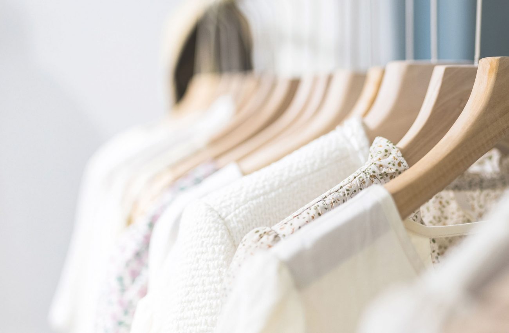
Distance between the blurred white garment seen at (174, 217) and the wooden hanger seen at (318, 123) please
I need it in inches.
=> roughly 7 in
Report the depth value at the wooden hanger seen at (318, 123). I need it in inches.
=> roughly 27 in
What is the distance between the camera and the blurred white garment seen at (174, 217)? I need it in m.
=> roughly 0.62 m
